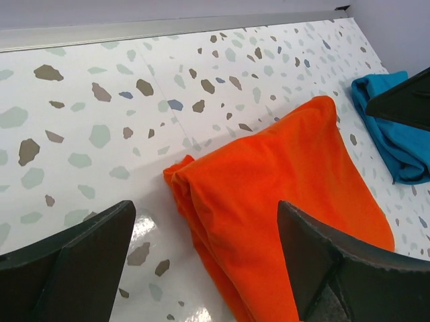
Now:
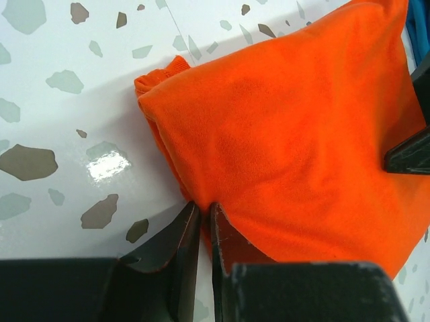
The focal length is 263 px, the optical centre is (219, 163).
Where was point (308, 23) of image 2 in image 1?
[275, 118]
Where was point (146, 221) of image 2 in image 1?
[168, 260]
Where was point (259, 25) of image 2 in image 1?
[239, 124]
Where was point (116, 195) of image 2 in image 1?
[148, 243]
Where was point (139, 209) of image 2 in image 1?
[163, 252]
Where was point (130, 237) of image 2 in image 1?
[158, 272]
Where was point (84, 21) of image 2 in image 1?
[130, 136]
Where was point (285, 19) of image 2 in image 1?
[258, 118]
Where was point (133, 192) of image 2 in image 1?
[159, 241]
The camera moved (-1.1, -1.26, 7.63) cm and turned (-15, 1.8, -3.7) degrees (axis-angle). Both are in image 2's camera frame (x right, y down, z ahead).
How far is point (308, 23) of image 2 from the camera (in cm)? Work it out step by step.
In image 1: (275, 118)
Lens distortion: small
With the camera's turn undone = (275, 118) rotated by (15, -1.8, 3.7) degrees = (276, 47)
Shift in x = 276 − 308 = -32 px
Pixels from centre = 276 − 219 = 57 px
Depth = (focal length × move right − pixels from centre × move ahead) / shift = (263 × (-1.1) − 57 × 7.63) / (-32) = (-289.3 − 434.91) / (-32) = -724.21 / (-32) = 22.6 cm
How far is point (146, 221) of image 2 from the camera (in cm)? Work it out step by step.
In image 1: (168, 260)
Lens distortion: small
With the camera's turn undone = (168, 260) rotated by (15, -1.8, 3.7) degrees = (159, 184)
Shift in y = 184 − 221 = -37 px
Pixels from centre = 184 − 163 = 21 px
Depth = (focal length × move down − pixels from centre × move ahead) / shift = (263 × (-1.26) − 21 × 7.63) / (-37) = (-331.38 − 160.23) / (-37) = -491.61 / (-37) = 13.3 cm
